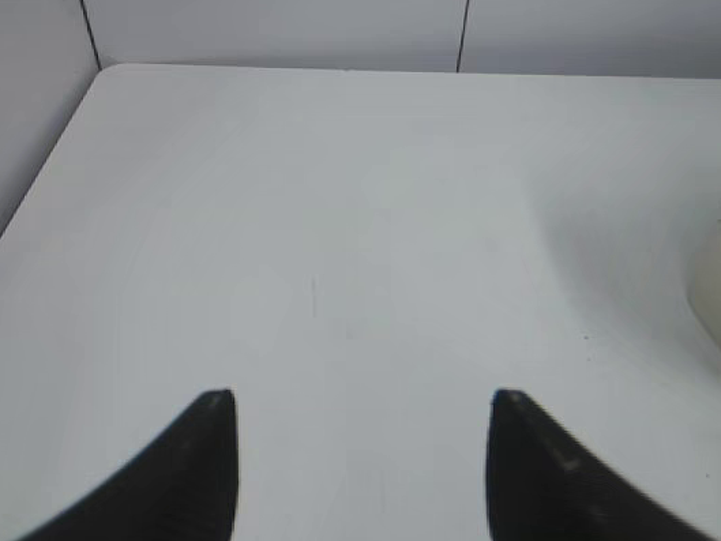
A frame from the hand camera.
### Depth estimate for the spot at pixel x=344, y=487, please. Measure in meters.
0.376 m

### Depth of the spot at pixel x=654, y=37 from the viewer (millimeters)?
729 mm

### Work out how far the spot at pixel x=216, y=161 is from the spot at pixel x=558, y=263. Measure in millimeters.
299 mm

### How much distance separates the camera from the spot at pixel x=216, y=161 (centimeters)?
58.2 cm

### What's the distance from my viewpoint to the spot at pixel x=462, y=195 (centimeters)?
55.9 cm

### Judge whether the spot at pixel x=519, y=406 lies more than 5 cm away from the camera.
Yes

